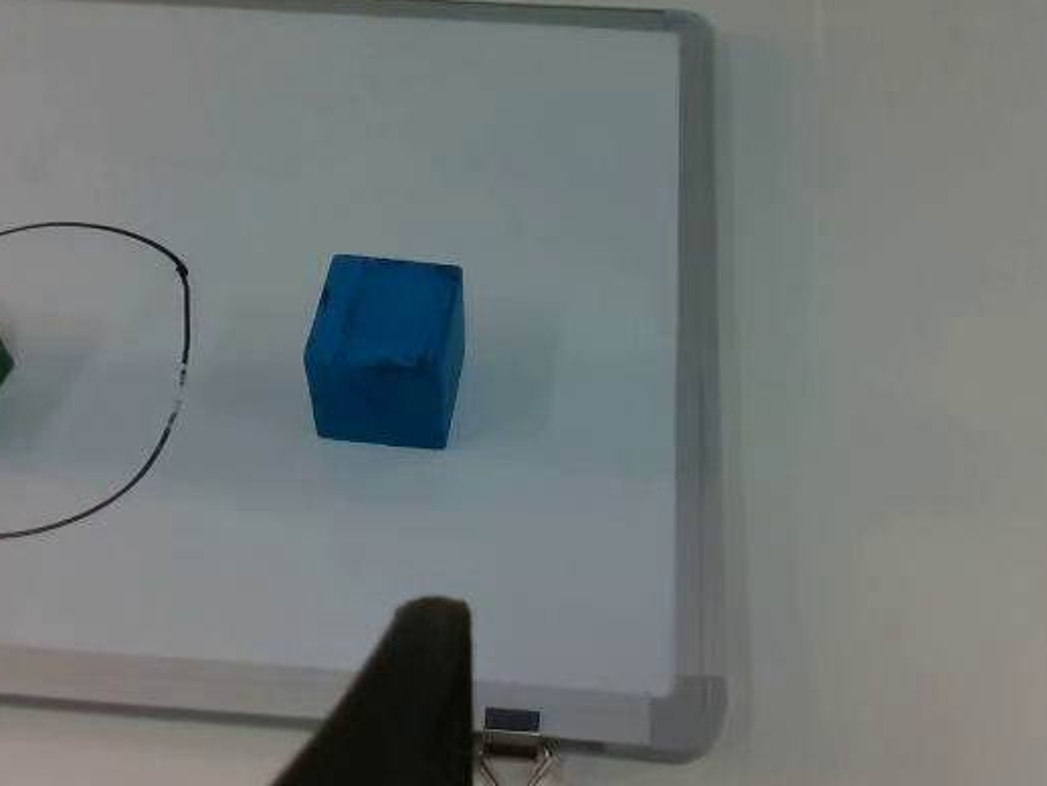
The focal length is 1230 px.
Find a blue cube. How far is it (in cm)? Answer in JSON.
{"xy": [387, 342], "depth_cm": 42.9}
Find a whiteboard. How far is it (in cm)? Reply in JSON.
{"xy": [269, 136], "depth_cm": 57.7}
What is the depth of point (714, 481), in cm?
45.2
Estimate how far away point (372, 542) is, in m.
0.434
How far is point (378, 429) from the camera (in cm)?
45.2
